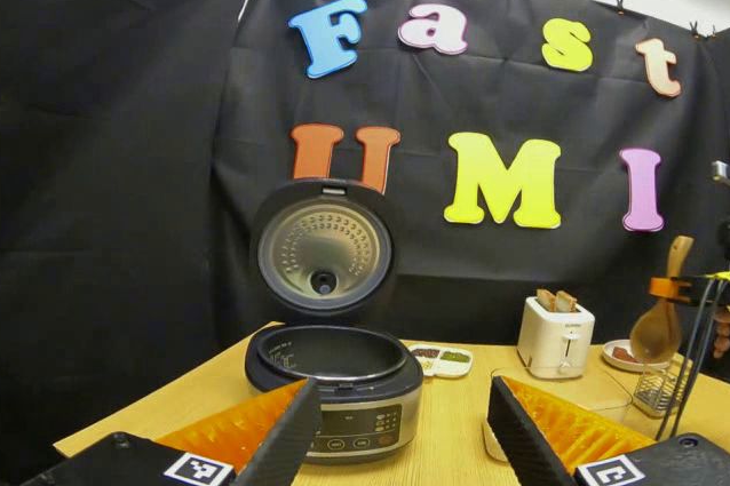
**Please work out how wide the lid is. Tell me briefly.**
Close to 21 cm.

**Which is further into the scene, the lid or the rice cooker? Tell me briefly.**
My answer is the lid.

